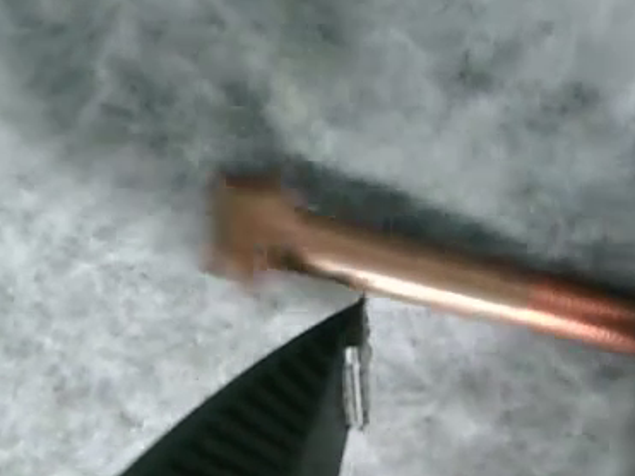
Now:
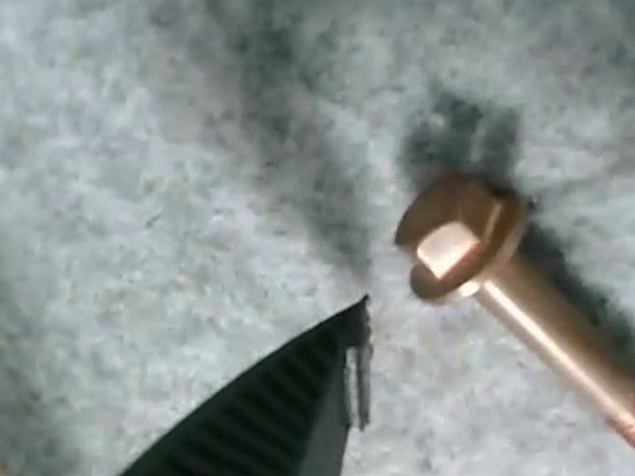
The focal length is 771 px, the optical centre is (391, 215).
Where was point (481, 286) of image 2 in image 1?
moved
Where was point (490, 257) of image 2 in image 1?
moved
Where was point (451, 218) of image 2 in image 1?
moved
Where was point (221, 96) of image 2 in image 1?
out of view
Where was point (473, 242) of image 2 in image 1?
moved
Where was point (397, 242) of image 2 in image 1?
moved
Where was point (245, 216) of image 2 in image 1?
out of view
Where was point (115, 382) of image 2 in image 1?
out of view
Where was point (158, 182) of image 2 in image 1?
out of view
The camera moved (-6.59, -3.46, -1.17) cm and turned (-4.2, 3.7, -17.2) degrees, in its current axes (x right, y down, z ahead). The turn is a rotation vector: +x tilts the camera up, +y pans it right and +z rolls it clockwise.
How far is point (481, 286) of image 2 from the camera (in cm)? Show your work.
Match in image 1: it moved, so can't triangulate
Depth ≈ 11.6 cm
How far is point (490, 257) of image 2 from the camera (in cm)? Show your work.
Match in image 1: it moved, so can't triangulate
Depth ≈ 11.1 cm
